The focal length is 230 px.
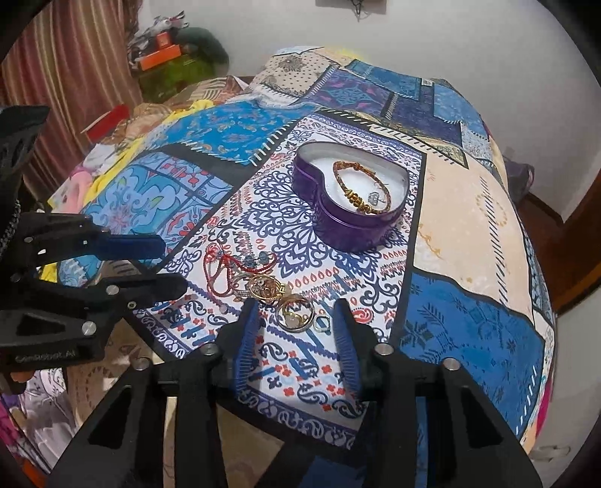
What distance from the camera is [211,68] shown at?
130.6 cm

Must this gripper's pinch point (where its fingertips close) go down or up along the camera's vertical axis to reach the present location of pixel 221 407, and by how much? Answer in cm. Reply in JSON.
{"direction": "down", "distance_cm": 3.9}

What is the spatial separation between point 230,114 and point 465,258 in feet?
1.183

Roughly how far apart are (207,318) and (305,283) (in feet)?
0.212

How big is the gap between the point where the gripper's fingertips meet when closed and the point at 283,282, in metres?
0.023

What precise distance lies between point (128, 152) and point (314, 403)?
591 mm

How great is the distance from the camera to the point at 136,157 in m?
0.266

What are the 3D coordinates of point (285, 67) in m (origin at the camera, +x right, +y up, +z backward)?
(-0.019, 0.508, -0.505)

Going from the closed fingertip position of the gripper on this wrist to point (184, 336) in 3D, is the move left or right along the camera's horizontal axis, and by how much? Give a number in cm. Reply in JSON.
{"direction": "left", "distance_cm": 6.4}

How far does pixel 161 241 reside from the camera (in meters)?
0.151

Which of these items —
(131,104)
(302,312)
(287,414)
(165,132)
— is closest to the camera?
(287,414)

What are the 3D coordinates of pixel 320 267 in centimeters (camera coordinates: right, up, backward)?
(1.9, -1.3, -15.0)

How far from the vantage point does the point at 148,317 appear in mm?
122

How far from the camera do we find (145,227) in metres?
0.182

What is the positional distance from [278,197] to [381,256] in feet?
0.315

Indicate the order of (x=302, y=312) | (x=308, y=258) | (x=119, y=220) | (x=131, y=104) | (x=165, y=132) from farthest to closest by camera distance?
(x=131, y=104)
(x=165, y=132)
(x=119, y=220)
(x=308, y=258)
(x=302, y=312)

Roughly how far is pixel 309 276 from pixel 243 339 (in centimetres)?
6.9

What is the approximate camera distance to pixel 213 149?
0.252 metres

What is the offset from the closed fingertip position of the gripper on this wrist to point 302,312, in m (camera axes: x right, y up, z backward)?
(0.005, -0.001, -0.003)

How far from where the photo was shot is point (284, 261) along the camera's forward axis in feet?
0.512

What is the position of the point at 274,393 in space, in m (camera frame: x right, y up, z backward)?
(-0.008, -0.069, -0.095)

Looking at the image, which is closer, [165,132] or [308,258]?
[308,258]

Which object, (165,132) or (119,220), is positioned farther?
(165,132)

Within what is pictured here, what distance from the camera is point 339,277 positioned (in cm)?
14.5

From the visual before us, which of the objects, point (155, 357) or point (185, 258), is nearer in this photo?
point (155, 357)

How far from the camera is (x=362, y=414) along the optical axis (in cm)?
8.1

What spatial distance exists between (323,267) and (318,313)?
0.032 metres
